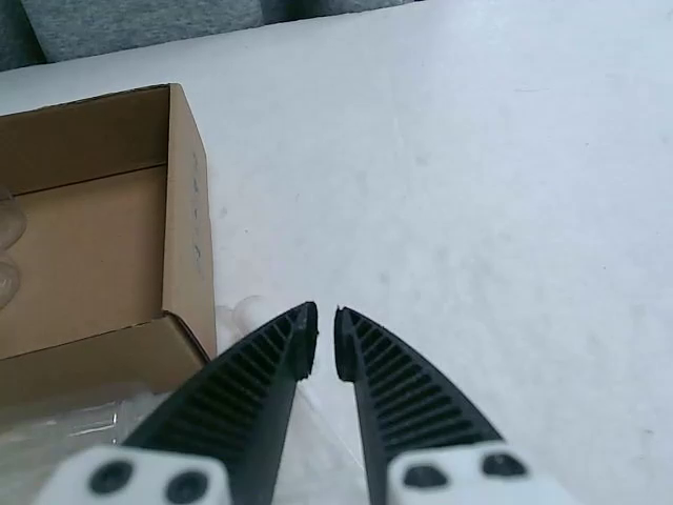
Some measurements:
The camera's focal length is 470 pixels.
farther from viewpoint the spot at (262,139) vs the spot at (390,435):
The spot at (262,139).
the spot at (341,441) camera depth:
8 inches.
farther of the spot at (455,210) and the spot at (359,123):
The spot at (359,123).
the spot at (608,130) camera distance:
12 inches.
